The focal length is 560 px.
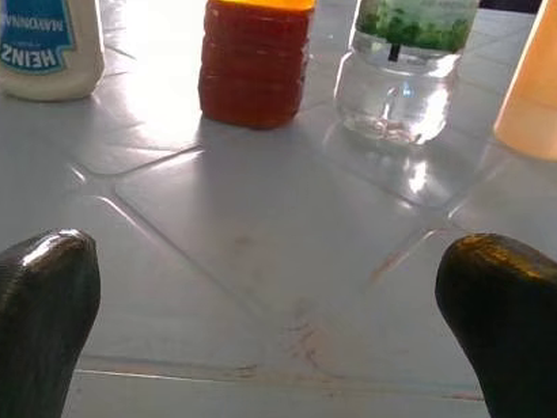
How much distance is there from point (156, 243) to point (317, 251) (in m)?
0.056

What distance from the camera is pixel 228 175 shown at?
244mm

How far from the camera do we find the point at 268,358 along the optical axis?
0.489 ft

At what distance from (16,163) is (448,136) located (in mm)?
228

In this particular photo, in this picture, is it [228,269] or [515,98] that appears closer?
[228,269]

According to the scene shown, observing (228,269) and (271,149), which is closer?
(228,269)

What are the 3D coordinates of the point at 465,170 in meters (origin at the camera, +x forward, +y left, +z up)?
(0.283, -0.093, 0.019)

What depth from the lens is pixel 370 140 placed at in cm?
30.2

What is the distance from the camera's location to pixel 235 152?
0.876 feet

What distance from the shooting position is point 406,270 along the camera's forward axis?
19.5 cm

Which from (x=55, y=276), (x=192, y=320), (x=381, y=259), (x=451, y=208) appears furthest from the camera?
(x=451, y=208)

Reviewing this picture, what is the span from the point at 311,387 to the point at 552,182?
0.658ft

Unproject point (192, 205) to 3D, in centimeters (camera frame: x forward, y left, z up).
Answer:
(21.5, 3.4, 0.1)

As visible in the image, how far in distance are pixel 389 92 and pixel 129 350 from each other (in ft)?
0.662

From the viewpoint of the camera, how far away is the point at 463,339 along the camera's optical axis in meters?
0.097

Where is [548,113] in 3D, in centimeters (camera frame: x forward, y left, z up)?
(31.0, -14.5, 5.1)

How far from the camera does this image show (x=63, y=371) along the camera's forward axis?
8.2 centimetres

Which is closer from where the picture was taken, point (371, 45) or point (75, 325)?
point (75, 325)

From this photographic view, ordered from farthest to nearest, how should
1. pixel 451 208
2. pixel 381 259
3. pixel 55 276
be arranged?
1. pixel 451 208
2. pixel 381 259
3. pixel 55 276

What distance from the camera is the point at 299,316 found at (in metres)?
0.166

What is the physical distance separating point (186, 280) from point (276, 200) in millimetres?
68

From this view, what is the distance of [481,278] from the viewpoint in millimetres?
89

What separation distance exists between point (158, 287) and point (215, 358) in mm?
34
